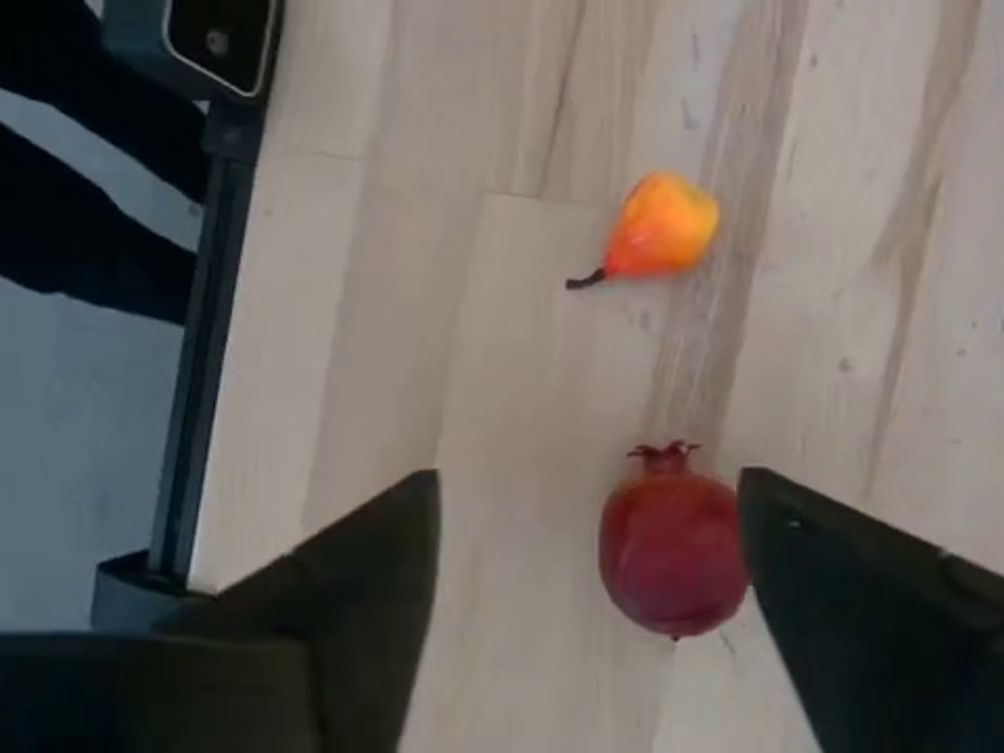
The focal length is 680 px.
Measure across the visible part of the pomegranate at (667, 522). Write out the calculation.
True span ≈ 5.6 cm
Edge pixels: (658, 448), (682, 635)
Span in the image = √((682 - 658)² + (635 - 448)²) = 189 px
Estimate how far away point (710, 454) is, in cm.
21.6
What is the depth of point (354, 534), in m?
0.079
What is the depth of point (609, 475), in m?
0.223
